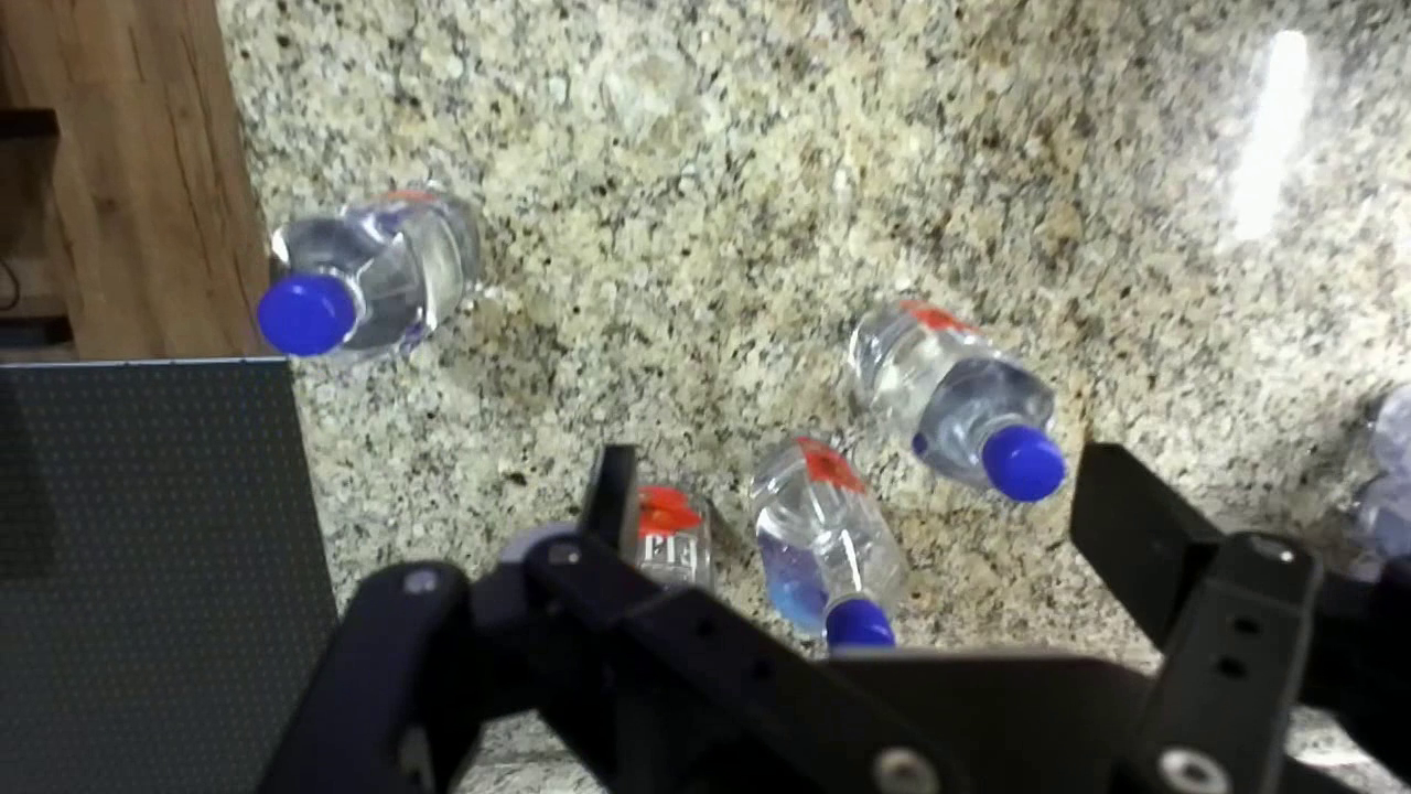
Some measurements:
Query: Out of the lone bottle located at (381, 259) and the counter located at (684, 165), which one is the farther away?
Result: The counter.
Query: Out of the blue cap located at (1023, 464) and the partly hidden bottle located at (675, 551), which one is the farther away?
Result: The partly hidden bottle.
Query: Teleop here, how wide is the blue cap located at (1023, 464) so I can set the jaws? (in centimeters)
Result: 3.1 centimeters.
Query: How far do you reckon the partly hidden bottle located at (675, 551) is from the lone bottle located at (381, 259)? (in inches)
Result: 8.4 inches.
